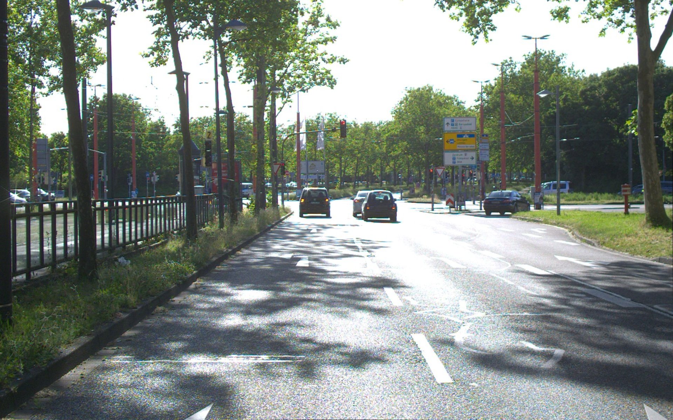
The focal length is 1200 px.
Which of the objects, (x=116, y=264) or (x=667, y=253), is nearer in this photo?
(x=116, y=264)

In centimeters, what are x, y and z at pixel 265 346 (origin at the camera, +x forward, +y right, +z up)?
(1166, -67, -136)

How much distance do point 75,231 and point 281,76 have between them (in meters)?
44.9

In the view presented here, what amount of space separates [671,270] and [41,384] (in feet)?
56.4

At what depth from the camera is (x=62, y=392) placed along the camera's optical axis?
906 centimetres

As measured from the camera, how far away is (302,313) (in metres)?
14.8

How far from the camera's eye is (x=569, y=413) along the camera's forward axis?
8339 mm

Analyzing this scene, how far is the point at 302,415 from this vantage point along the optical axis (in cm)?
828

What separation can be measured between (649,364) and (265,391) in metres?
3.65

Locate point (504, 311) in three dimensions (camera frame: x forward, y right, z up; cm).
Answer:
(1510, 215, -132)

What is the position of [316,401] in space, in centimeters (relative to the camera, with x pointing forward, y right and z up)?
(877, -13, -142)

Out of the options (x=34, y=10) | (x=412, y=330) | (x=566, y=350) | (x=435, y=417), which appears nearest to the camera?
(x=435, y=417)

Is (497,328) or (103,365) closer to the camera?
(103,365)

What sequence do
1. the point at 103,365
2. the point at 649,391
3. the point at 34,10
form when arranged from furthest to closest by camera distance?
the point at 34,10 → the point at 103,365 → the point at 649,391

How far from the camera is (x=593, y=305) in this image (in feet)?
53.1

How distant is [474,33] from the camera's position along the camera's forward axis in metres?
41.2

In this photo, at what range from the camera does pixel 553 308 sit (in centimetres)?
1562

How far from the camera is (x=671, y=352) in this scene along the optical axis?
37.5ft

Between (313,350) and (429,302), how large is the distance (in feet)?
16.5

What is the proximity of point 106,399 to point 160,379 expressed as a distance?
858 millimetres

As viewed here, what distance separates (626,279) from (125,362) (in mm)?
12089

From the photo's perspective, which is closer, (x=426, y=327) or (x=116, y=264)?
(x=426, y=327)

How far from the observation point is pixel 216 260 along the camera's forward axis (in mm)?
22384
